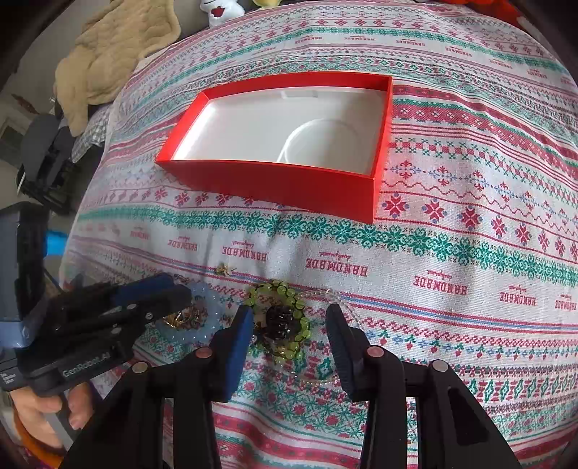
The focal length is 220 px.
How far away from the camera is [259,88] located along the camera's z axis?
152 millimetres

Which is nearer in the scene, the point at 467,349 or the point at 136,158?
the point at 467,349

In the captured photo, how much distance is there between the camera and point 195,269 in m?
0.180

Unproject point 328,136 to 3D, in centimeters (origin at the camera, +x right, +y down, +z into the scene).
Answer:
(2.5, -7.7, 12.9)

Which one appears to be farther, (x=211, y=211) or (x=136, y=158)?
(x=136, y=158)

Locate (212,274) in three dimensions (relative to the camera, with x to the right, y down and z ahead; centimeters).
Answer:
(-6.3, 1.7, 17.2)

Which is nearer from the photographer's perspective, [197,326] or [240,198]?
[197,326]

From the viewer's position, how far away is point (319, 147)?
130 mm

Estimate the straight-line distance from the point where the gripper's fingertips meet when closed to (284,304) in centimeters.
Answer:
1.4

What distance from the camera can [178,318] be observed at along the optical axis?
0.554 ft

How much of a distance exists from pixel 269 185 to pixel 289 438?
16.8 cm

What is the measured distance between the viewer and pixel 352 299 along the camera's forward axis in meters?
0.133

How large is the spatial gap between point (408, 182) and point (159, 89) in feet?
1.658

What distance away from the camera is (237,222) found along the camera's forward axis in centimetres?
17.2

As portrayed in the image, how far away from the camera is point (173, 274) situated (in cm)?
18.6

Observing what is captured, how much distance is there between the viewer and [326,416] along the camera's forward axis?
0.109m

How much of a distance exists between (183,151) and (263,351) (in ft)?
0.594

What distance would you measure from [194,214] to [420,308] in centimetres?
20.0

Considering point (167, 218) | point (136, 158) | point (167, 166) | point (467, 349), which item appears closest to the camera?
point (467, 349)

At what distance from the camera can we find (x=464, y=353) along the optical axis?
0.101 m

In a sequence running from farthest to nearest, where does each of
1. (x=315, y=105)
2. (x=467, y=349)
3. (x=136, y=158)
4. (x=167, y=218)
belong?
1. (x=136, y=158)
2. (x=167, y=218)
3. (x=315, y=105)
4. (x=467, y=349)

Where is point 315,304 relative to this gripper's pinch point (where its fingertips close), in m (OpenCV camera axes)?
(0.015, -0.004, 0.012)

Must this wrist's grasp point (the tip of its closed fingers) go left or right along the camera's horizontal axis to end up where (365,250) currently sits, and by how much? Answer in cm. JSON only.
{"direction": "right", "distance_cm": 4.7}

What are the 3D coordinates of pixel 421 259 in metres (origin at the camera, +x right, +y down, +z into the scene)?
(0.082, 0.004, 0.123)

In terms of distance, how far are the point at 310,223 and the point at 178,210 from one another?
141 millimetres

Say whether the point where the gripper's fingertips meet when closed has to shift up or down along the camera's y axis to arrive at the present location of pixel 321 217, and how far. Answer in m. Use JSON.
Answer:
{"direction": "up", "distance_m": 0.062}
